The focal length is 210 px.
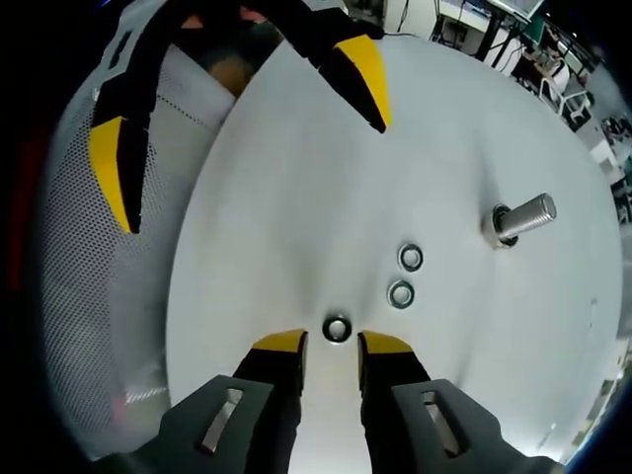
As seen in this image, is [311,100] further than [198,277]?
Yes

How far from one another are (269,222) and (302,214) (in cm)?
2.4

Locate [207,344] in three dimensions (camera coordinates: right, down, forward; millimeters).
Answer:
(-86, 77, 126)

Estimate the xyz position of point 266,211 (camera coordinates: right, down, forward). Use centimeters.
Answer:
(-4.1, -2.1, 14.5)

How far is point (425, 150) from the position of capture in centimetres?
15.0

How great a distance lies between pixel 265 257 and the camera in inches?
5.43

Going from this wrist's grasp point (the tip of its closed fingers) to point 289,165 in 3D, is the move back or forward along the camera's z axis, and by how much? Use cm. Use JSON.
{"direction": "forward", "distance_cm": 2.7}

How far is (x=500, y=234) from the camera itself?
113 mm

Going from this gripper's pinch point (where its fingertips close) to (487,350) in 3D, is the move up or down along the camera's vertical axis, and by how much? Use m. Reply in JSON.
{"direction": "down", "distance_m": 0.024}

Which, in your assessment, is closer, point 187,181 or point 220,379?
point 220,379

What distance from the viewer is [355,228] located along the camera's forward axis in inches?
5.45

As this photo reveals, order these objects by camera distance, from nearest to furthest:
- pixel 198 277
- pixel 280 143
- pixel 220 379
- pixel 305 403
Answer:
pixel 220 379 < pixel 305 403 < pixel 198 277 < pixel 280 143

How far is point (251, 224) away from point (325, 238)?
0.178 ft

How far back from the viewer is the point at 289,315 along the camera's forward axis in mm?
128

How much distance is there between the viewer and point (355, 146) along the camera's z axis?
0.503ft

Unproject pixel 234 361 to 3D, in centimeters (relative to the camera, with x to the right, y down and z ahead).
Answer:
(-6.3, 8.6, 12.2)

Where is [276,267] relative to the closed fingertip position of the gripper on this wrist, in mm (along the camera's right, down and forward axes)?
(-34, -45, 11)

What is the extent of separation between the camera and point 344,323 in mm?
125

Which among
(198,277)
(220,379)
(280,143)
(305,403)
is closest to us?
(220,379)

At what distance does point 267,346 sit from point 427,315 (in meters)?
0.102

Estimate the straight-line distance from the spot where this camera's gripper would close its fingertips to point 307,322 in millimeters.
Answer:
17

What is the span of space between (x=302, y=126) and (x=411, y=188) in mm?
104

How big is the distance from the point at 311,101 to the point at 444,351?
23.9cm

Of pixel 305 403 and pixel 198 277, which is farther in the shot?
pixel 198 277

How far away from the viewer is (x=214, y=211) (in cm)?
14.9

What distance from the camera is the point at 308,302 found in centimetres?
13.0

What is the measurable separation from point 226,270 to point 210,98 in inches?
7.17
